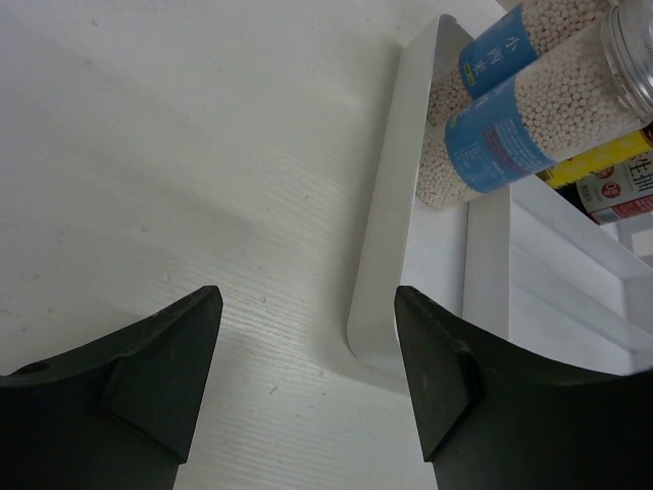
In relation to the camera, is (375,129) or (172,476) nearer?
(172,476)

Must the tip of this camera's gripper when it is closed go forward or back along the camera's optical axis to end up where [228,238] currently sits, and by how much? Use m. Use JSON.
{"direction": "forward", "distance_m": 0.058}

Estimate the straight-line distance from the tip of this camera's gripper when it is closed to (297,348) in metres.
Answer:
0.07

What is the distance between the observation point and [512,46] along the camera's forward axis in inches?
10.09

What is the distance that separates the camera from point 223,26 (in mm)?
243

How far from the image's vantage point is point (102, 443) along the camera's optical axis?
70 mm

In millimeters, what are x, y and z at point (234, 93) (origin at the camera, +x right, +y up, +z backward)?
(-50, 93, -234)

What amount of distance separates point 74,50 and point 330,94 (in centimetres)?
15.2

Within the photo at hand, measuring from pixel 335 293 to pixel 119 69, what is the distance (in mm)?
165

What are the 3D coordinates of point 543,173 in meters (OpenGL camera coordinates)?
(0.189, 0.065, -0.333)

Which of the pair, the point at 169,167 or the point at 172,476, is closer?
the point at 172,476

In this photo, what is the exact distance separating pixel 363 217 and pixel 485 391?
19.7 cm

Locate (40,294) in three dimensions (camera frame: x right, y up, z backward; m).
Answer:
(-0.112, -0.018, -0.159)

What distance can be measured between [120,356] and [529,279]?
12.22 inches

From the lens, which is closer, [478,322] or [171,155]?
[171,155]

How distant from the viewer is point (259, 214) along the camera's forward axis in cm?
22.1

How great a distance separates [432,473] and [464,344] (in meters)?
0.04

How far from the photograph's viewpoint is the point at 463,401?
8.0 cm

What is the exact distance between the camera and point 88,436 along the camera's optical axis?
66mm

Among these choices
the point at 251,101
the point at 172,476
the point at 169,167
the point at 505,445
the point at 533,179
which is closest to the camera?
the point at 505,445

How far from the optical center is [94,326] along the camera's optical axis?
16.6 cm

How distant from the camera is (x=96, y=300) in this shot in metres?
0.17

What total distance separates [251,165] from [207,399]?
0.13m

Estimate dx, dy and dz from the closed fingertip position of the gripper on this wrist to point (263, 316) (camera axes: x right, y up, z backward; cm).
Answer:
(-2.4, -1.8, -5.7)

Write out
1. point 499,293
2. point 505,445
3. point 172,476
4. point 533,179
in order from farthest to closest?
1. point 533,179
2. point 499,293
3. point 172,476
4. point 505,445

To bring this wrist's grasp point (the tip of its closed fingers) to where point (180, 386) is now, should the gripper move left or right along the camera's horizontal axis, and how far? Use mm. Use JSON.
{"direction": "left", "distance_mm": 33}

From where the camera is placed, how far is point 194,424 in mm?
120
